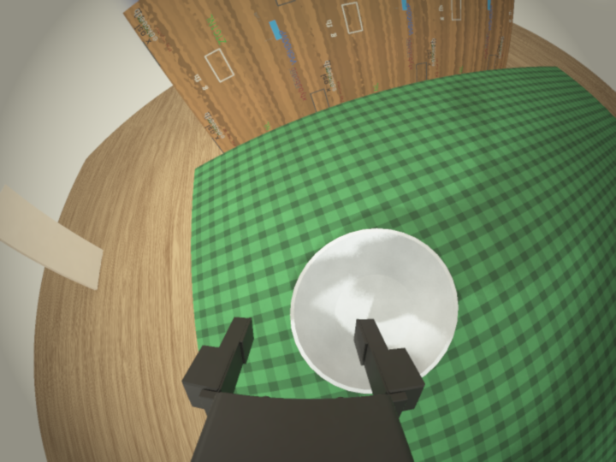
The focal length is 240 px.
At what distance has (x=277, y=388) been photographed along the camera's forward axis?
191 mm

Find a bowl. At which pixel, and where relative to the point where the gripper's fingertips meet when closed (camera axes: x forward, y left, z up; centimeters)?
(378, 291), offset (3.2, -6.7, 2.2)

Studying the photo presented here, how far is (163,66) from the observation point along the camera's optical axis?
1.155 feet

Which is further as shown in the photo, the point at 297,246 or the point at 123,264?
the point at 123,264

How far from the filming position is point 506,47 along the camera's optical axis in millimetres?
419

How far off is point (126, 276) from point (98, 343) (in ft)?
1.973

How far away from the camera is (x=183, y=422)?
0.797m

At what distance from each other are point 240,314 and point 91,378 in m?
2.054

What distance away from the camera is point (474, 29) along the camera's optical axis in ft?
1.255

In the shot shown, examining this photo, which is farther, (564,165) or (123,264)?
(123,264)

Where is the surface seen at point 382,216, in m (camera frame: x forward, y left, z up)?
(0.243, -0.079, 0.015)

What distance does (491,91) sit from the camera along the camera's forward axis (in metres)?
0.289

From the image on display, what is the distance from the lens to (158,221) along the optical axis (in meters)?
1.485

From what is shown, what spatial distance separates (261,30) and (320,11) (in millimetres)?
128

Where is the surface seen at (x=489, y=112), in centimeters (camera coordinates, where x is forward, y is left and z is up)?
(26.8, -28.6, 18.6)

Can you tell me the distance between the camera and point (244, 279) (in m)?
0.255

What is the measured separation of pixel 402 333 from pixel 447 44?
27.96 inches
